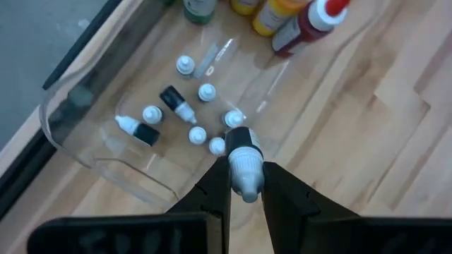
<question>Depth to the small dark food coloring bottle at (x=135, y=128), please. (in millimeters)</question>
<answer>About 241 millimeters</answer>
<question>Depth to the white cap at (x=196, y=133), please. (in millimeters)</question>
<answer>About 233 millimeters</answer>
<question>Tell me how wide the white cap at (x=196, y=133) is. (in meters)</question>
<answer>About 0.018 meters</answer>
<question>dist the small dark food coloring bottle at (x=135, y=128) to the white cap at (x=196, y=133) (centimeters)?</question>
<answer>About 6.6 centimeters</answer>
